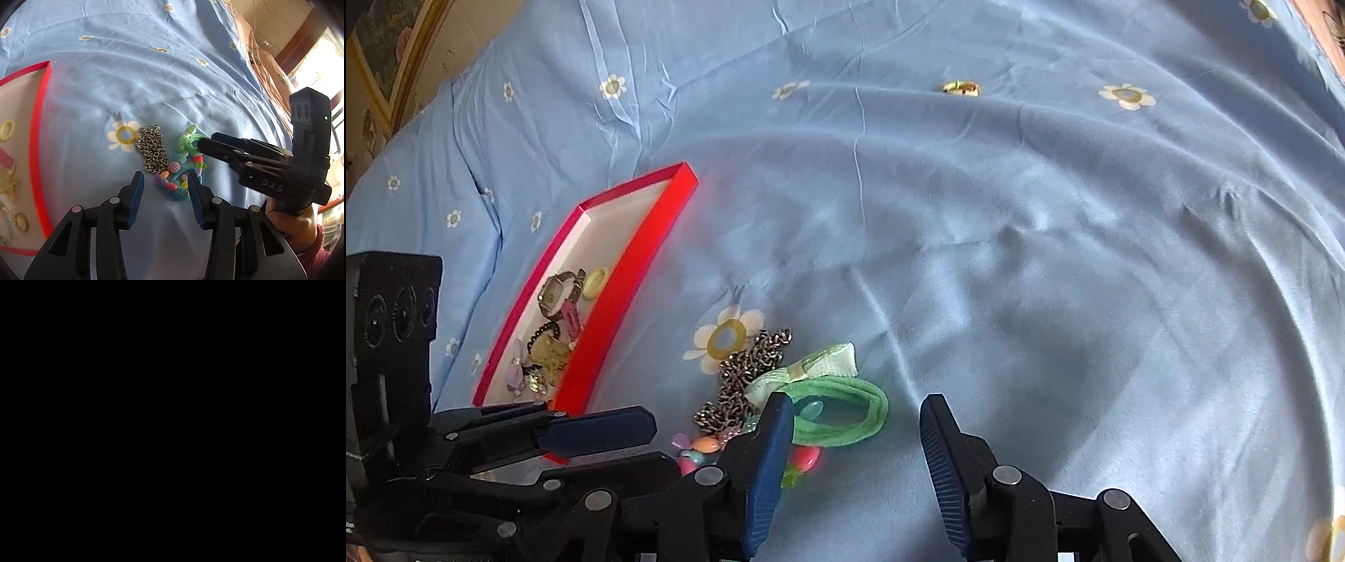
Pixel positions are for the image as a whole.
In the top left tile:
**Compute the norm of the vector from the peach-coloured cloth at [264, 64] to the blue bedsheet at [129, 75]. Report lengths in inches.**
44.2 inches

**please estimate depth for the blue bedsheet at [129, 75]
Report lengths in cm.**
20.1 centimeters

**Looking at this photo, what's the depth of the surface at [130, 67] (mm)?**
207 millimeters

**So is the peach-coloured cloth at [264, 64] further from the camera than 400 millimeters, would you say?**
yep

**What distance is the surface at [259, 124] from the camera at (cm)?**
27.5 centimeters

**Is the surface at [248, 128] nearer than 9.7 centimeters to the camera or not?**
nope

